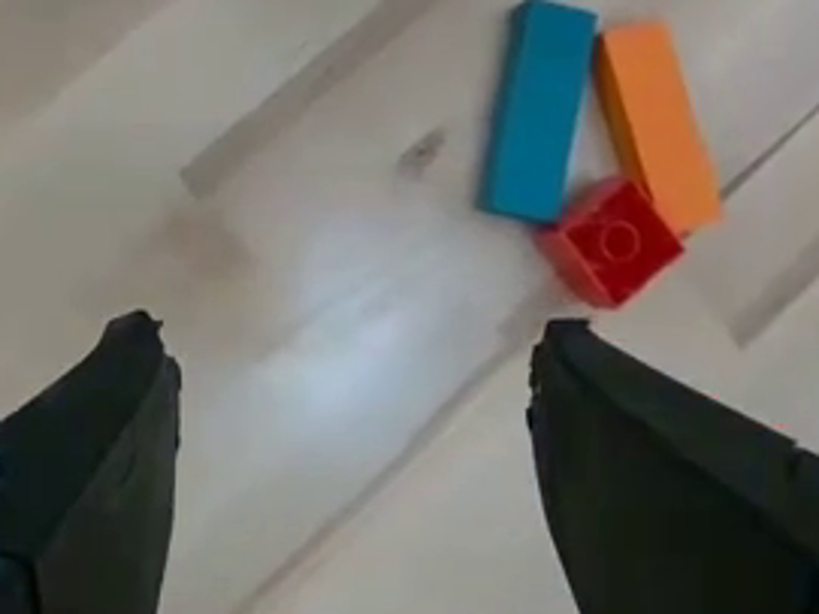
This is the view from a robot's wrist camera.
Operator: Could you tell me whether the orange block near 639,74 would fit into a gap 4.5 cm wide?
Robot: yes
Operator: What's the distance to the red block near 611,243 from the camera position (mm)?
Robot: 324 mm
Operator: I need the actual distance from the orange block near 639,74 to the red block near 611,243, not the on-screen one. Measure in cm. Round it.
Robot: 6 cm
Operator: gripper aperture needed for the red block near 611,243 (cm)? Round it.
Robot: 4 cm
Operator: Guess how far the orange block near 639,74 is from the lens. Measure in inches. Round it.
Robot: 13 in
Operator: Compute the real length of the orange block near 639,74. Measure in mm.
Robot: 72 mm
